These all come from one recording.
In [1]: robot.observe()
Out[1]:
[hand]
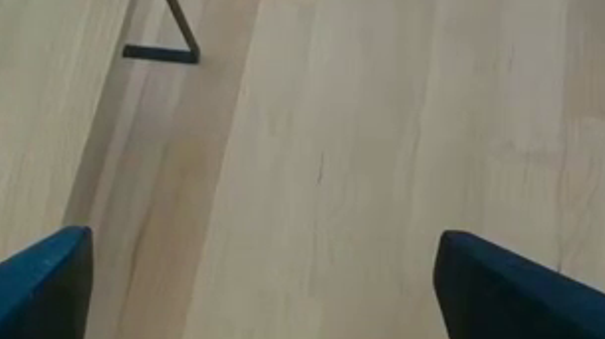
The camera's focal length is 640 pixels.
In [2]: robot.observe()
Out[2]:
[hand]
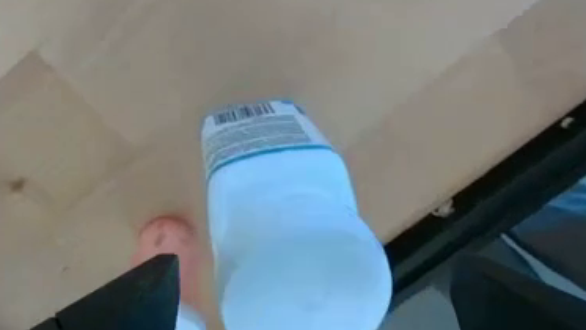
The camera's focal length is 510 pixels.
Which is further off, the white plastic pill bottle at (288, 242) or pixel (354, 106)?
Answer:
pixel (354, 106)
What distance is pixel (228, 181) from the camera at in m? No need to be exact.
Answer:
0.13
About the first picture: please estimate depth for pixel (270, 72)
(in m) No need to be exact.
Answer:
0.52
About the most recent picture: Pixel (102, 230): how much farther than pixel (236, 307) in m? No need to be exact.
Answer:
0.08
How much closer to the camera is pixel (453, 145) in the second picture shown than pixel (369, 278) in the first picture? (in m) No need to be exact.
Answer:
0.25
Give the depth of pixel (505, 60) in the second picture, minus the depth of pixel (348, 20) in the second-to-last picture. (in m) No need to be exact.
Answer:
-0.33
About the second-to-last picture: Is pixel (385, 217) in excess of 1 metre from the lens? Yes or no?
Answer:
no
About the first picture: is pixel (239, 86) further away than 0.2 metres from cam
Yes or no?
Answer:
yes
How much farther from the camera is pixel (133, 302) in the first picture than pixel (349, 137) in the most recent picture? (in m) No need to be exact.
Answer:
0.26
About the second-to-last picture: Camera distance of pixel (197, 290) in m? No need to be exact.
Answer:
0.46
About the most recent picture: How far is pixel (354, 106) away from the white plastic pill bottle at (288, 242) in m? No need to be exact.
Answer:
0.09
